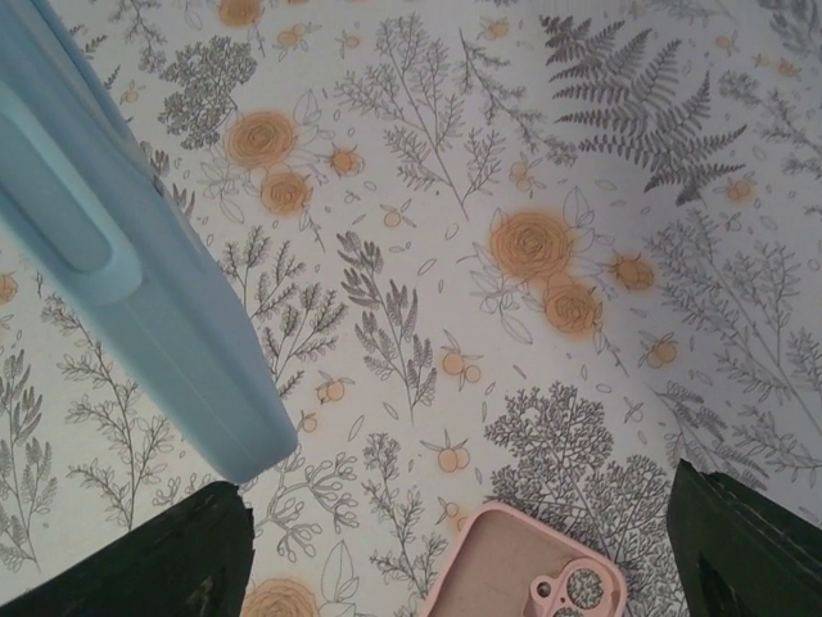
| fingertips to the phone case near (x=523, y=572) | Right 1 inch, down 5 inches, forward 4 inches. |
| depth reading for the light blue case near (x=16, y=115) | 2 inches. |
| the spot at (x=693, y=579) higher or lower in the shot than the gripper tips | Lower. |
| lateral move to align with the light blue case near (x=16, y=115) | Left 2 inches. |
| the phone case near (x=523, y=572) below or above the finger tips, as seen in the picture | Below. |
